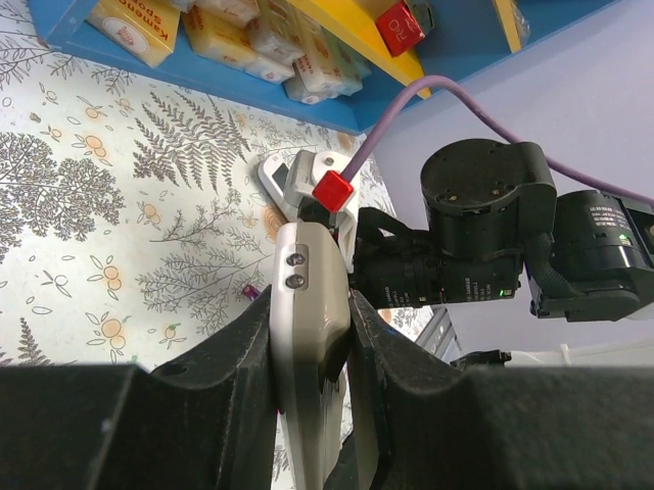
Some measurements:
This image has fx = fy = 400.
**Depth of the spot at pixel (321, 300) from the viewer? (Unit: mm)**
Around 101 mm.

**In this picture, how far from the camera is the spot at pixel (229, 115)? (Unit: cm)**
Around 42.1 cm.

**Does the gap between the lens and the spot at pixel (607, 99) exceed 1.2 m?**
no

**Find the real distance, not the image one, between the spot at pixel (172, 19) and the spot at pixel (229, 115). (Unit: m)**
Around 0.108 m, point to point.

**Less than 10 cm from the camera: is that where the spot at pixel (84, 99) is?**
no

